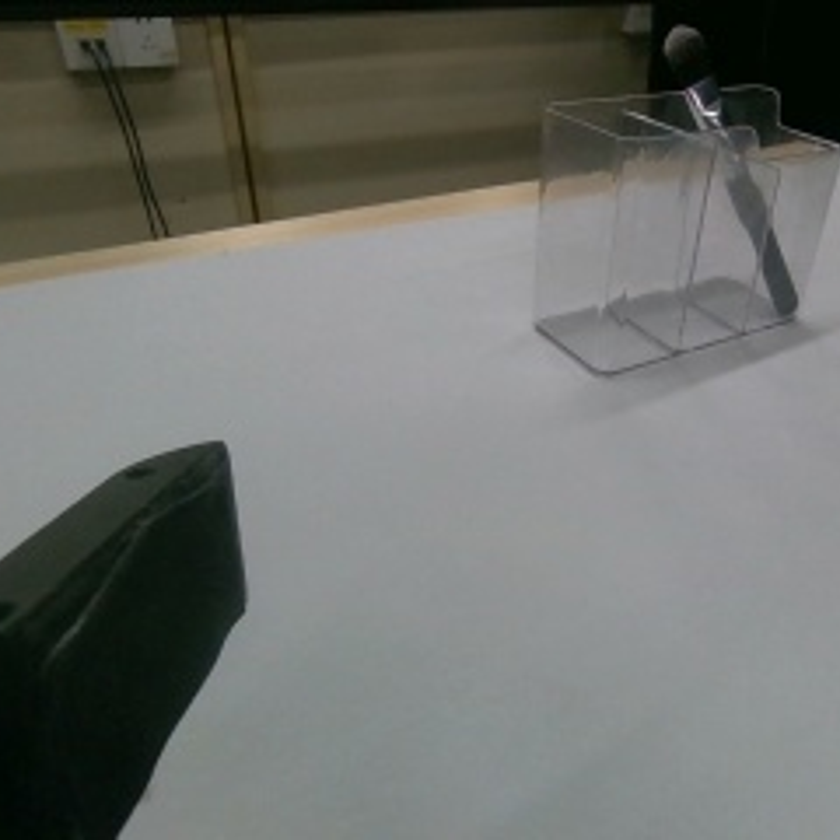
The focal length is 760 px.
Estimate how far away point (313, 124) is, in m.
1.475
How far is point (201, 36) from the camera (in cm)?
128.4
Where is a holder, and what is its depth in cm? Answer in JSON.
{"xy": [680, 208], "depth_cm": 29.8}
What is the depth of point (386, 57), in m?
1.485
